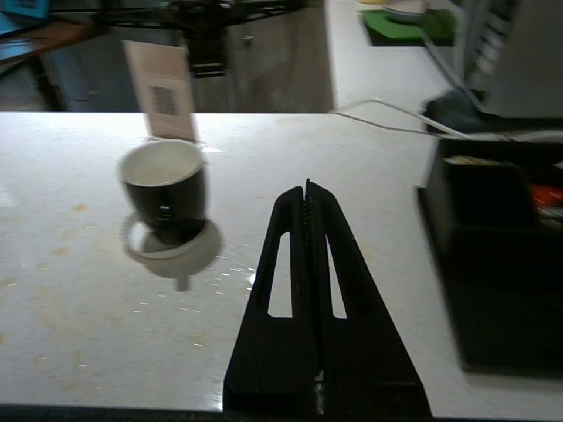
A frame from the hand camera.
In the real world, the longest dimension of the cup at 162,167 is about 5 inches.
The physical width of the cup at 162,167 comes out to 3 inches.
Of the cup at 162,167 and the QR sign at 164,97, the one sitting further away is the QR sign.
